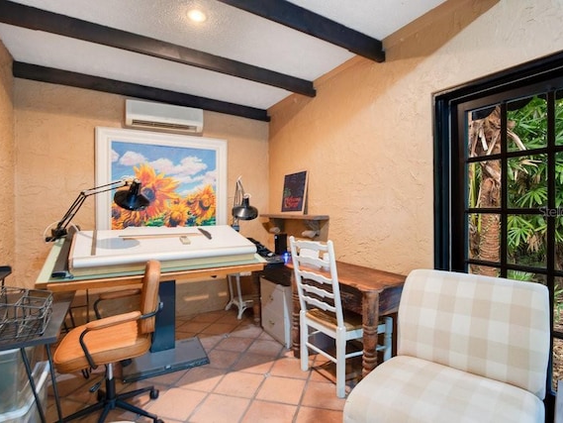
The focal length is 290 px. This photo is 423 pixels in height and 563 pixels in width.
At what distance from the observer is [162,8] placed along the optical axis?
188 centimetres

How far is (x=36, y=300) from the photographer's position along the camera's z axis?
60.0 inches

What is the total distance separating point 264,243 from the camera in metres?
3.96

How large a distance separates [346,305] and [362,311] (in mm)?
173

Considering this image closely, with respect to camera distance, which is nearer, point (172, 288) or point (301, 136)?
point (172, 288)

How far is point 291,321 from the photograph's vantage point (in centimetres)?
258

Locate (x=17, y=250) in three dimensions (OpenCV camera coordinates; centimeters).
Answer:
(-241, 35, 269)

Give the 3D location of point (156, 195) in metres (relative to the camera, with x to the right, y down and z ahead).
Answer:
(-1.36, -0.17, 3.20)

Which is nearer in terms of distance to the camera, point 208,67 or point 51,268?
point 51,268

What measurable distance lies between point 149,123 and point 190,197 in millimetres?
890

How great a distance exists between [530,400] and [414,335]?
48 centimetres

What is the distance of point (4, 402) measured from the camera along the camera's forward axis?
4.09 feet

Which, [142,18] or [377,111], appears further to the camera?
[377,111]

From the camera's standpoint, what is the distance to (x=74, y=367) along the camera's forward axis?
150cm

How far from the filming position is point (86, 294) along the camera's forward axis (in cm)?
279

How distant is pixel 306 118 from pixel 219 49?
115 centimetres

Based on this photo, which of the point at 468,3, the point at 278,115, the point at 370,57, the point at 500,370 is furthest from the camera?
the point at 278,115

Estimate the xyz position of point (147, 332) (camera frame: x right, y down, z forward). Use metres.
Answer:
(-0.75, 0.68, 1.66)

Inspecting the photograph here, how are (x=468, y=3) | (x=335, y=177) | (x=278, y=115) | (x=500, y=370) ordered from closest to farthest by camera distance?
(x=500, y=370), (x=468, y=3), (x=335, y=177), (x=278, y=115)

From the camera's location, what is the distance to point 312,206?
10.1 ft

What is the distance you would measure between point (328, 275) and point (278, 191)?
1.88m

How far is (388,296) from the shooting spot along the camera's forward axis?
192 centimetres

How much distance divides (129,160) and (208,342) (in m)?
1.99
